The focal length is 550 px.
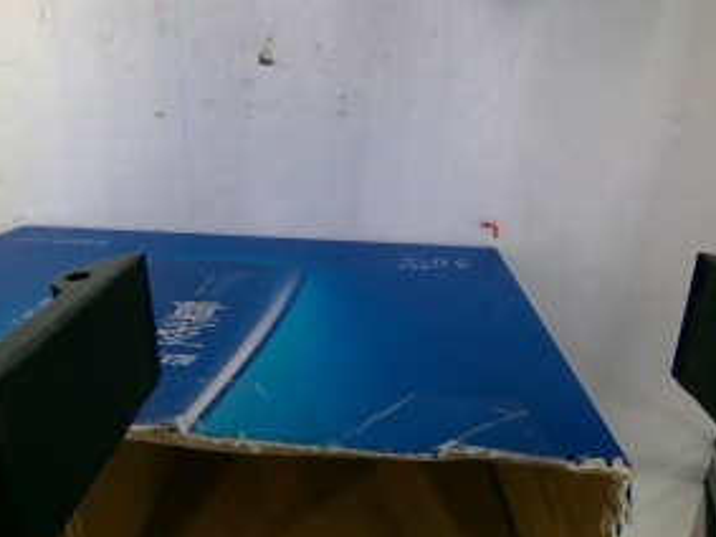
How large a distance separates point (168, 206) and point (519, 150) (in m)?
0.175

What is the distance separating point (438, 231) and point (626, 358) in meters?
0.127

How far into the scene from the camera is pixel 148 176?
0.272 meters

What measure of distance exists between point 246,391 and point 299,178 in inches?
5.75

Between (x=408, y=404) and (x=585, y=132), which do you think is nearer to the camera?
(x=408, y=404)

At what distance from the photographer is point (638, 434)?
31.2 centimetres

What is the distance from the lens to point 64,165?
0.890 feet

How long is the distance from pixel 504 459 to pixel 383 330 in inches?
2.64

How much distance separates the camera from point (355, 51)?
0.250 meters

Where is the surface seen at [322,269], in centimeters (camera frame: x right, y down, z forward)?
(-1.5, 0.0, 23.6)

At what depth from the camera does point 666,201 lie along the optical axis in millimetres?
269

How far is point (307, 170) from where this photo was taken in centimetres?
26.9

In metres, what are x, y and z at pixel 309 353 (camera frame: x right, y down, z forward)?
(-0.015, 0.026, 0.167)

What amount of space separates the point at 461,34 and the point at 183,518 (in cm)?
24.5

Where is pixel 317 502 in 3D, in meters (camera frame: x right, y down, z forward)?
(-0.018, 0.103, 0.244)

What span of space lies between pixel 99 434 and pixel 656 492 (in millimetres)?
344

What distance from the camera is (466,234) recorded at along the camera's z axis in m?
0.277

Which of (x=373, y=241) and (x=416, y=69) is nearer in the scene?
(x=416, y=69)

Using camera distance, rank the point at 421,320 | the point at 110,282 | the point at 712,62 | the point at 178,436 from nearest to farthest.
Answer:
the point at 110,282 → the point at 178,436 → the point at 421,320 → the point at 712,62

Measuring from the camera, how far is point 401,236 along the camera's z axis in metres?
0.278

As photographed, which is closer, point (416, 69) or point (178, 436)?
point (178, 436)

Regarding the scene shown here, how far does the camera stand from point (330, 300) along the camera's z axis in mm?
205

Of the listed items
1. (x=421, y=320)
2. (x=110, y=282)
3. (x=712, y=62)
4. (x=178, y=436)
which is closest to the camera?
(x=110, y=282)
